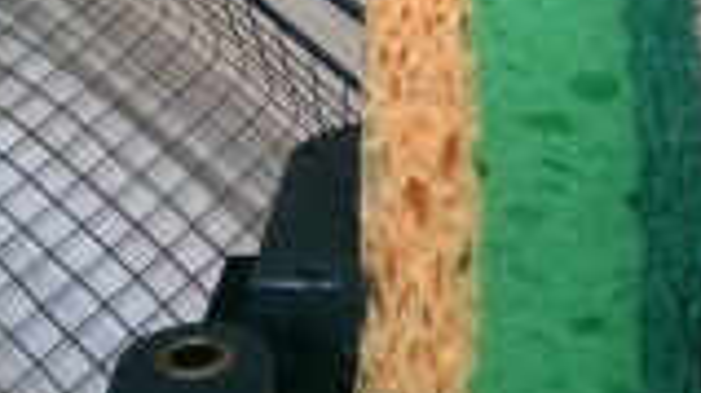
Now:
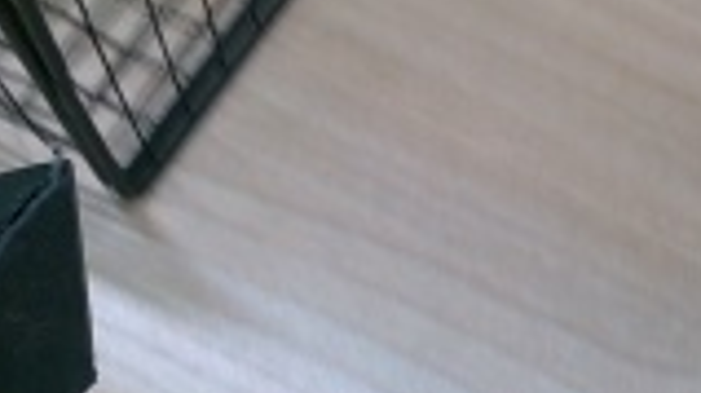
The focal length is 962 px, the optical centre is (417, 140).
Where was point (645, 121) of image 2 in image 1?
out of view
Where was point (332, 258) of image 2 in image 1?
out of view
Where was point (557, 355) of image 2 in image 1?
out of view
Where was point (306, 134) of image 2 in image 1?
out of view
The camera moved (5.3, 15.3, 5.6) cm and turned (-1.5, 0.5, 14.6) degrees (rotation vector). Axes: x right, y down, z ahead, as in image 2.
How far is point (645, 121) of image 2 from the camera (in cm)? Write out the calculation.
Match in image 1: out of view, so can't triangulate
Depth ≈ 20.5 cm
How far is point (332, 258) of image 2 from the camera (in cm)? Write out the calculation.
Match in image 1: out of view, so can't triangulate
Depth ≈ 18.9 cm
